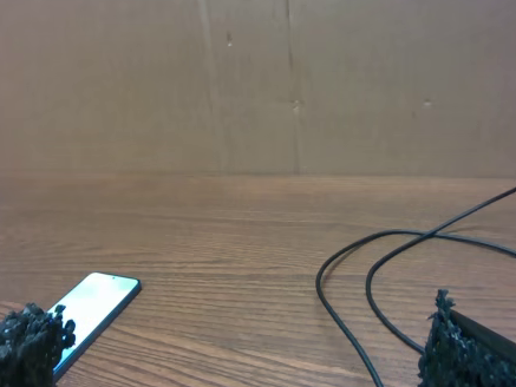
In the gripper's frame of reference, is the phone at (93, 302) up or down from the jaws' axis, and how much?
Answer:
0.207 m down.
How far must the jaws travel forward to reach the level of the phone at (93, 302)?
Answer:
About 0.244 m.
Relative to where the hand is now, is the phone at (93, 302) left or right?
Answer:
left
